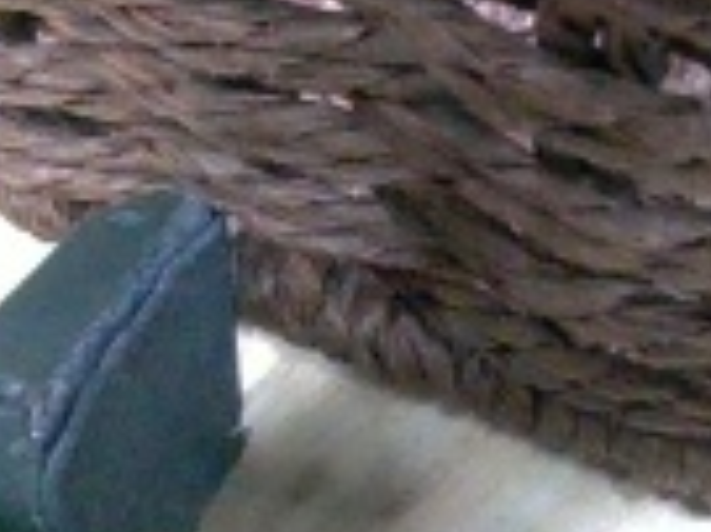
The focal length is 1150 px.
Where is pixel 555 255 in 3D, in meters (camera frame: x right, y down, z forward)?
(0.012, -0.001, 0.067)

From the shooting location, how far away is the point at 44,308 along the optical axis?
0.072m

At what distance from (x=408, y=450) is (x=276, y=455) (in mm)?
11

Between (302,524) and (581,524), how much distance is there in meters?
0.024

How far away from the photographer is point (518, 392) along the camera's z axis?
8.7 centimetres

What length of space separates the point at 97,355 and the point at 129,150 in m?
0.024

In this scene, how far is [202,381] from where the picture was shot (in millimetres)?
84

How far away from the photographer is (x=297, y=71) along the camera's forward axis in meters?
0.066

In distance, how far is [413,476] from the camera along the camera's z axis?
0.104m

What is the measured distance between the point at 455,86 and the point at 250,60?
1.5 centimetres

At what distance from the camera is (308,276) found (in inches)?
3.53

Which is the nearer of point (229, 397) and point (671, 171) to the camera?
point (671, 171)

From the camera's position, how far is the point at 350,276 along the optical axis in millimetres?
87

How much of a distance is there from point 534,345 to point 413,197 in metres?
0.015

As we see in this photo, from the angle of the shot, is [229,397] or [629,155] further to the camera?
[229,397]

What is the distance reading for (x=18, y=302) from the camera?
0.073m

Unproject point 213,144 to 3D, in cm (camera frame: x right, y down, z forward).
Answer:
(-0.9, -0.8, 8.1)

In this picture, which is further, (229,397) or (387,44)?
(229,397)

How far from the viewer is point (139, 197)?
0.086 meters

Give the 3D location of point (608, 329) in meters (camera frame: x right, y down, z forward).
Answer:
(0.016, 0.004, 0.070)

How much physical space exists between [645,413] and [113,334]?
3.6 centimetres
